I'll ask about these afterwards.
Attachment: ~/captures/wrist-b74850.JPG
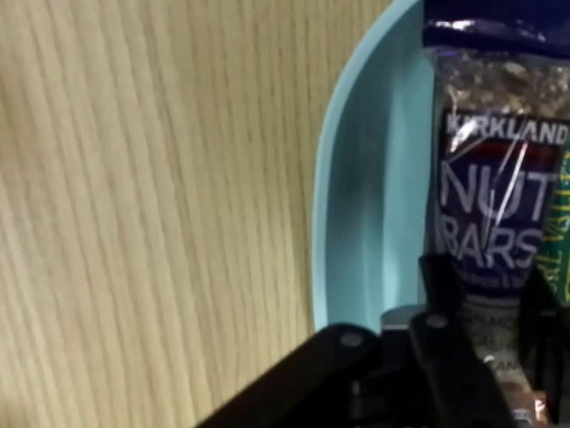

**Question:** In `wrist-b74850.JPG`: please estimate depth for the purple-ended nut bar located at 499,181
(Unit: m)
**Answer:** About 0.138 metres.

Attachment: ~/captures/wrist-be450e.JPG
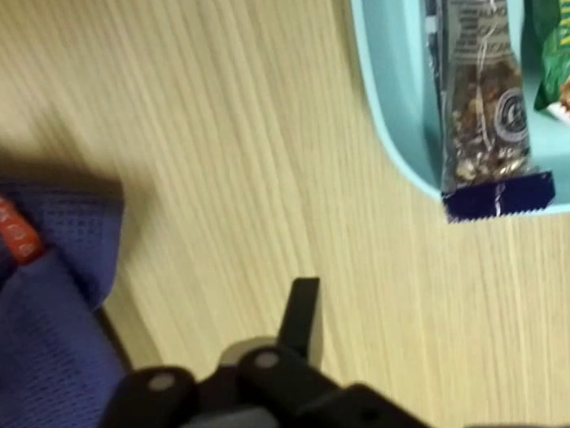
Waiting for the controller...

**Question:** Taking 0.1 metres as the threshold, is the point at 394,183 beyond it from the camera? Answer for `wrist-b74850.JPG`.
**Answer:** Yes.

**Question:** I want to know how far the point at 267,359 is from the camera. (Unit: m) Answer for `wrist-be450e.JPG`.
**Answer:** That's 0.113 metres.

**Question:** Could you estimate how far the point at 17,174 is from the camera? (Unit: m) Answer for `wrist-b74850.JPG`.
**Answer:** 0.191 metres or so.

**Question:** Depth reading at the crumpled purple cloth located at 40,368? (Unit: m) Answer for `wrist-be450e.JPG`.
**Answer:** Its depth is about 0.299 metres.

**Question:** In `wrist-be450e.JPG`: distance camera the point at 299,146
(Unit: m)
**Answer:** Somewhere near 0.275 metres.

